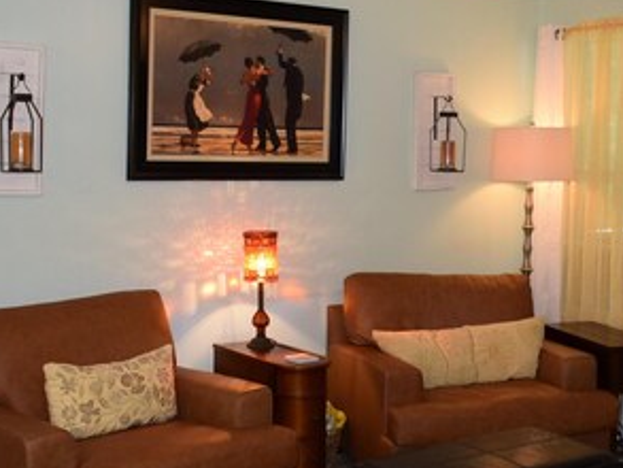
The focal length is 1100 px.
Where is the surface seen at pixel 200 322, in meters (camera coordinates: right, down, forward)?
(-0.48, 0.38, 4.84)

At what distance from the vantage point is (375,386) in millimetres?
4584

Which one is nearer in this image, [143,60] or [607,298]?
[143,60]

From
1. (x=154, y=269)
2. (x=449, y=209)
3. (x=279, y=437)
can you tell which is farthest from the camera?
(x=449, y=209)

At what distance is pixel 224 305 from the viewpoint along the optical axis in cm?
490

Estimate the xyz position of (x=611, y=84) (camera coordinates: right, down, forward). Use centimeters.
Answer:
(148, -74, 538)

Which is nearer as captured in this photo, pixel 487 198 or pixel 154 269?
pixel 154 269

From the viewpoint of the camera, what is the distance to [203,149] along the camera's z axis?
476 cm

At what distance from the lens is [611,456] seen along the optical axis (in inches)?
147

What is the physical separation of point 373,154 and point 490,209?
0.82 m

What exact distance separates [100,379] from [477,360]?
177 centimetres

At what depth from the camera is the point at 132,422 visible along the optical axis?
13.1 feet

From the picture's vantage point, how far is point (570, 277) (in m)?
5.67

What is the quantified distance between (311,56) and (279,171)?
56 centimetres

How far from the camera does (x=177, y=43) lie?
183 inches

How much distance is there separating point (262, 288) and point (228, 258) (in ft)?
0.76

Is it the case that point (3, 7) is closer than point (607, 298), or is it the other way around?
point (3, 7)

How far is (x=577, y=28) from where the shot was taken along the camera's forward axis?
18.2ft

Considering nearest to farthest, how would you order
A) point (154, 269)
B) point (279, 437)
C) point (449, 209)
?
1. point (279, 437)
2. point (154, 269)
3. point (449, 209)

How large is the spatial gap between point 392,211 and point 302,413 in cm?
138

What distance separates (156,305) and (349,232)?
3.86ft

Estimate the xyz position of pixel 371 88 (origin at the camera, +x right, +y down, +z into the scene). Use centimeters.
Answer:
(29, -70, 528)

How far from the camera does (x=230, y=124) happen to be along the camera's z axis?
484 centimetres
